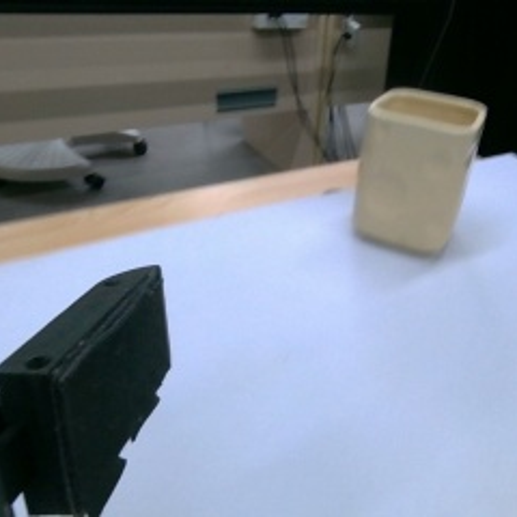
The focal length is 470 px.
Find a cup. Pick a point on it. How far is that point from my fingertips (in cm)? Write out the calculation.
Where the fingertips would meet: pixel (355, 289), depth ≈ 11.4 cm
Cup: pixel (423, 130), depth ≈ 32.8 cm
Forward = object depth - fingertip depth = 32.8 - 11.4 = 21.4 cm
Right of the fingertips ≈ 6.6 cm
Down from the fingertips ≈ -9.8 cm
Total distance = sqrt(forward^2 + right^2 + down^2) = sqrt(21.4^2 + 6.6^2 + (-9.8)^2) = 24.4 cm
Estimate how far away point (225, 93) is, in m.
1.453
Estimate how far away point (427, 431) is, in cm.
24.9
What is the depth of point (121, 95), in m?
1.309
